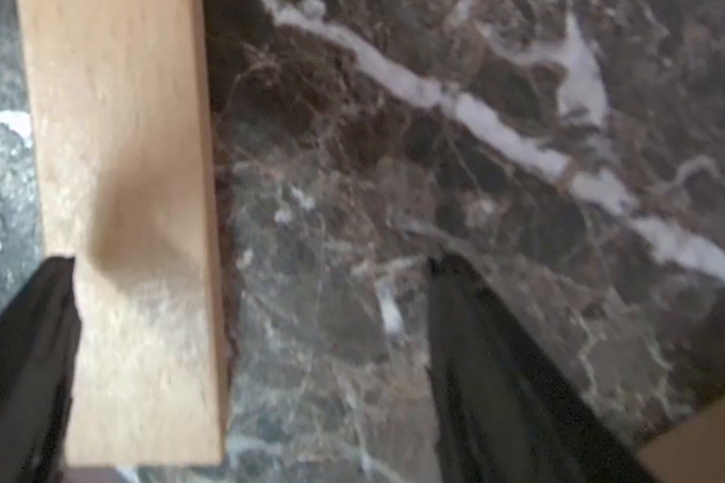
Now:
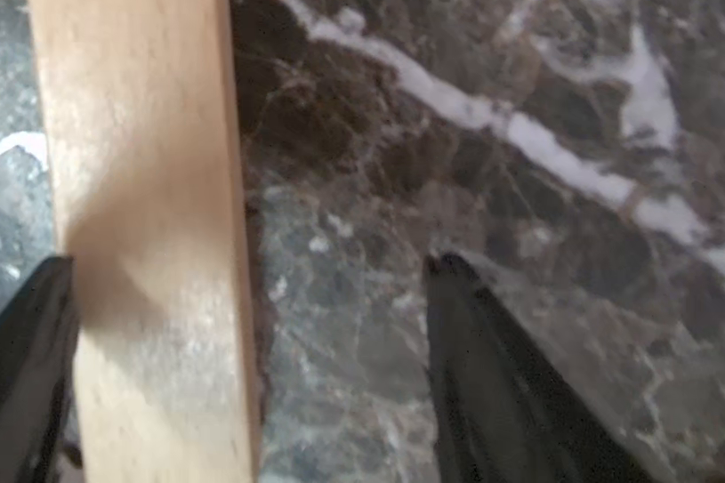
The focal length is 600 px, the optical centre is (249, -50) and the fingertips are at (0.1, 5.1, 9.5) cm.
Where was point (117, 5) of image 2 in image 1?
out of view
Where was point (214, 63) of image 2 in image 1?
[188, 45]
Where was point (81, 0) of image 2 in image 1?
out of view
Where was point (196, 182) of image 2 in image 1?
[170, 156]
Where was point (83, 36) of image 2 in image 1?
[67, 20]
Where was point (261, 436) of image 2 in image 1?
[229, 399]
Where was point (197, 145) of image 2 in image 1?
[172, 121]
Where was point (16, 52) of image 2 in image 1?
[2, 35]
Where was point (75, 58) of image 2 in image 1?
[59, 40]
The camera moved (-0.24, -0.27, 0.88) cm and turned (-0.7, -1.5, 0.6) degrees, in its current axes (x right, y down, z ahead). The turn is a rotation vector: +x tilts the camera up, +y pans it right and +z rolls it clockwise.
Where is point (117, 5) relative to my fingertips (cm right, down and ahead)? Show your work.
Match in image 1: out of view, so can't triangulate
Depth ≈ 8.9 cm
Right of the camera = (x - centre x) · depth / focal length = (117 - 249) · 8.9 / 600 = -2.0 cm
Down from the camera = (y - centre y) · depth / focal length = (5 - (-50)) · 8.9 / 600 = 0.8 cm
From the fingertips = (right, down, depth) - fingertips = (-2.0, 0.8, 8.9) - (0.1, 5.1, 9.5) = (-2.1, -4.3, -0.6) cm
Between the fingers? no
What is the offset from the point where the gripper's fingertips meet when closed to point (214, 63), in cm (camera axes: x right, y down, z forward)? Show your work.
Match in image 1: (188, 45)
Lens distortion: small
With the camera's turn undone = (188, 45) rotated by (0.7, 1.5, -0.6) degrees = (205, 38)
Shift in y = 38 - 63 = -25 px
Pixels from centre = 38 - (-50) = 88 px
Depth = (focal length · move down - pixels from centre · move ahead) / shift = (600 · (-0.27) - 88 · 0.88) / (-25) = (-162 - 77.44) / (-25) = -239.44 / (-25) = 9.6 cm
Right of the camera = (x - centre x) · depth / focal length = (214 - 249) · 9.6 / 600 = -0.6 cm
Down from the camera = (y - centre y) · depth / focal length = (63 - (-50)) · 9.6 / 600 = 1.8 cm
From the fingertips = (right, down, depth) - fingertips = (-0.6, 1.8, 9.6) - (0.1, 5.1, 9.5) = (-0.7, -3.3, 0.1) cm
Between the fingers? no
